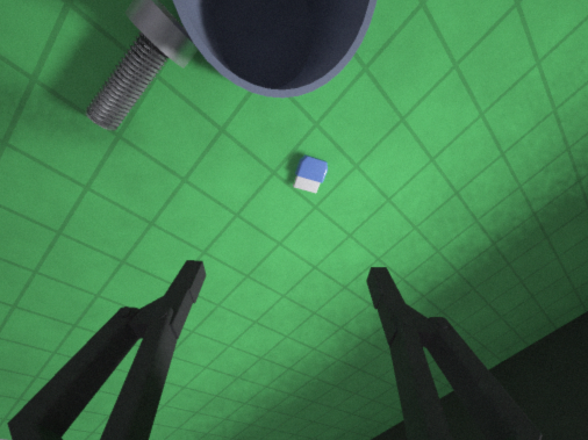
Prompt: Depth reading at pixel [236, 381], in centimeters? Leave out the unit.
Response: 37.9

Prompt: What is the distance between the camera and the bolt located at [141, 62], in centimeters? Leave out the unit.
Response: 15.1

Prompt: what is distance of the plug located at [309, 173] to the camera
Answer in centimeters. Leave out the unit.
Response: 22.2

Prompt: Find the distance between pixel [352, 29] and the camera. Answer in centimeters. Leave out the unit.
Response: 10.4

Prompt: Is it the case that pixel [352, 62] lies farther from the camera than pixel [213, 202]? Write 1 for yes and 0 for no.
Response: 0

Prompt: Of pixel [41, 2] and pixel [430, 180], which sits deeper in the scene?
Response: pixel [430, 180]

